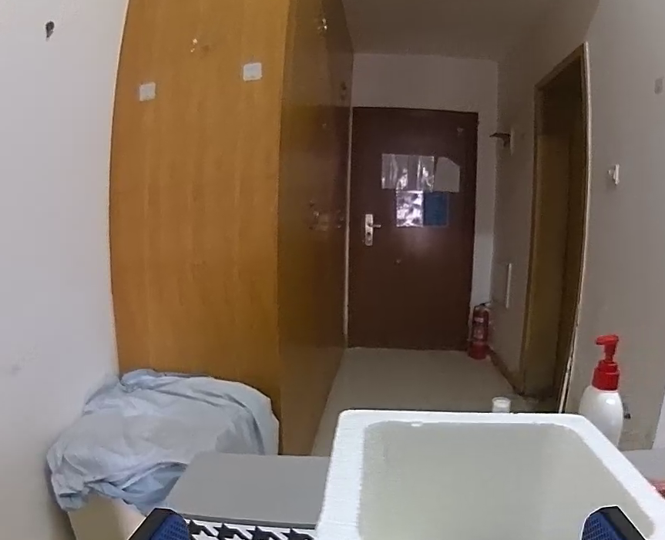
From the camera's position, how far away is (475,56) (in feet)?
12.157

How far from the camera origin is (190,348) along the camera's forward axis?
151.4 cm

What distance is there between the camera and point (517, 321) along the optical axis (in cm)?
304.0

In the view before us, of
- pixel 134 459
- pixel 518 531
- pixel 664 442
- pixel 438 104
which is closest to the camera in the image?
pixel 518 531

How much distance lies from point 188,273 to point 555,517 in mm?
1378

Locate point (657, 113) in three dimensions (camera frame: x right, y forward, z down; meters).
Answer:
(1.121, 1.356, -0.636)

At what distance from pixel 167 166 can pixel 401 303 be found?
2.827 metres

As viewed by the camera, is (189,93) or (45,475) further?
(189,93)

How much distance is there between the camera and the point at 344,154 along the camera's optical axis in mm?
3579

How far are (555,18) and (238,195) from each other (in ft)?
7.301

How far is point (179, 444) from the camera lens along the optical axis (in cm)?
111.7

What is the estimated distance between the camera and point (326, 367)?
108.24 inches

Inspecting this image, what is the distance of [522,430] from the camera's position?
11.62 inches

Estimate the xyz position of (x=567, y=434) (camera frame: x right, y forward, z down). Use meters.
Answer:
(0.161, 0.282, 0.108)

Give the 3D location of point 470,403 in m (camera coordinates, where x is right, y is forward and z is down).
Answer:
(0.849, 2.748, 0.808)

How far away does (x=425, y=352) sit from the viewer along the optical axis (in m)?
3.891

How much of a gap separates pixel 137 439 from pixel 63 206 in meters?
0.701

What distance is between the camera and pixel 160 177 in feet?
4.821

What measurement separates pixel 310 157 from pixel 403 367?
6.599 ft

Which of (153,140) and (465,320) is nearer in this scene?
(153,140)

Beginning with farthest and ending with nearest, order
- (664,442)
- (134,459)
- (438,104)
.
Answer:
(438,104)
(664,442)
(134,459)

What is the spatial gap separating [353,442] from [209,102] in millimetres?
1393

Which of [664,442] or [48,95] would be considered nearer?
[48,95]
